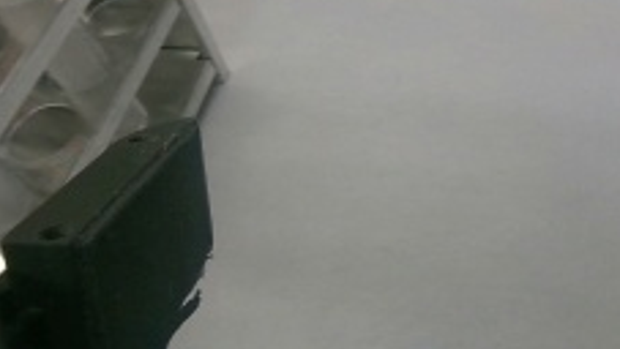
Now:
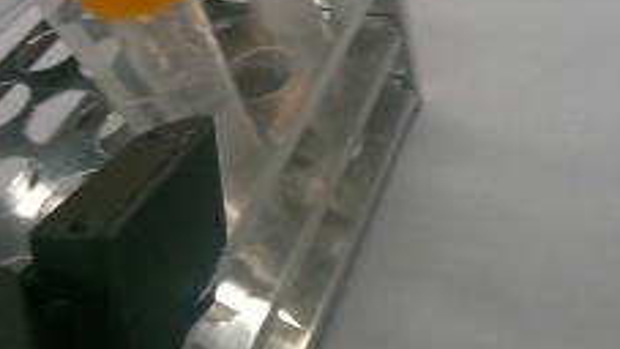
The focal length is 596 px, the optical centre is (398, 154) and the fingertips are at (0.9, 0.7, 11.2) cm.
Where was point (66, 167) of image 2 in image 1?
out of view
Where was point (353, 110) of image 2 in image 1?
[115, 85]
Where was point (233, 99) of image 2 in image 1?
out of view
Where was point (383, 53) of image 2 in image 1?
[154, 22]
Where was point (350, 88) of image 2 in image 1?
[113, 62]
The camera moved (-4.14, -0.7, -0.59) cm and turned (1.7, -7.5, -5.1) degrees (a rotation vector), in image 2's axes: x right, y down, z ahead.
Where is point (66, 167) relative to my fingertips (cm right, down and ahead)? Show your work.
In image 1: out of view, so can't triangulate
Estimated depth: about 14.3 cm
Right of the camera = (x - centre x) * depth / focal length = (66 - 398) * 14.3 / 596 = -8.0 cm
Down from the camera = (y - centre y) * depth / focal length = (167 - 154) * 14.3 / 596 = 0.3 cm
From the fingertips = (right, down, depth) - fingertips = (-8.0, 0.3, 14.3) - (0.9, 0.7, 11.2) = (-8.9, -0.4, 3.1) cm
Would the fingertips close on that exact spot? no
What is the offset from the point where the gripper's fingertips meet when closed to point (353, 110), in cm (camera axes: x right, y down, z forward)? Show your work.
In image 1: (115, 85)
Lens distortion: small
Corrected for the turn = (115, 85) rotated by (-1.7, 7.5, 5.1) degrees = (212, 86)
Shift in x = 212 - 353 = -141 px
Pixels from centre = 212 - 398 = -186 px
Depth = (focal length * move right - pixels from centre * move ahead) / shift = (596 * (-4.14) - (-186) * (-0.59)) / (-141) = (-2467.44 - 109.74) / (-141) = -2577.18 / (-141) = 18.3 cm
Right of the camera = (x - centre x) * depth / focal length = (353 - 398) * 18.3 / 596 = -1.4 cm
Down from the camera = (y - centre y) * depth / focal length = (110 - 154) * 18.3 / 596 = -1.4 cm
From the fingertips = (right, down, depth) - fingertips = (-1.4, -1.4, 18.3) - (0.9, 0.7, 11.2) = (-2.3, -2.1, 7.1) cm
Would the fingertips close on that exact spot? no
